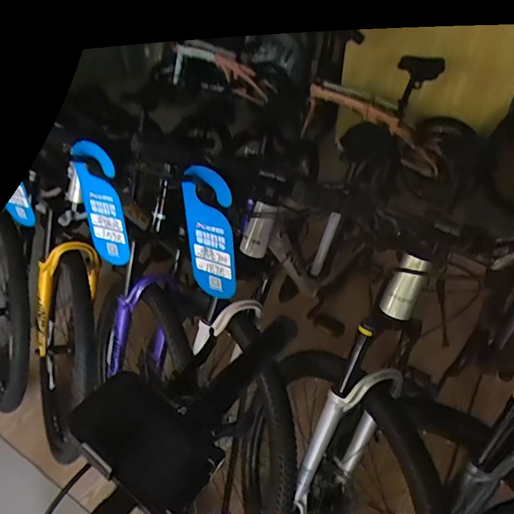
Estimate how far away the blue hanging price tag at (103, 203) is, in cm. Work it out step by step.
Edges: (86, 140), (119, 266)
Real size: about 26.4 cm
Size in the image = sqrt((119 - 86)^2 + (266 - 140)^2) = 130 px
Focal length: about 460 px
Depth = focal length * real size / size in the image = 460 * 26.4 / 130 = 93.4 cm
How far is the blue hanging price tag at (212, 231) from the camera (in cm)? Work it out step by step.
Edges: (203, 165), (220, 298)
Real size: about 24.0 cm
Size in the image = sqrt((220 - 203)^2 + (298 - 165)^2) = 134 px
Depth = focal length * real size / size in the image = 460 * 24.0 / 134 = 82.4 cm
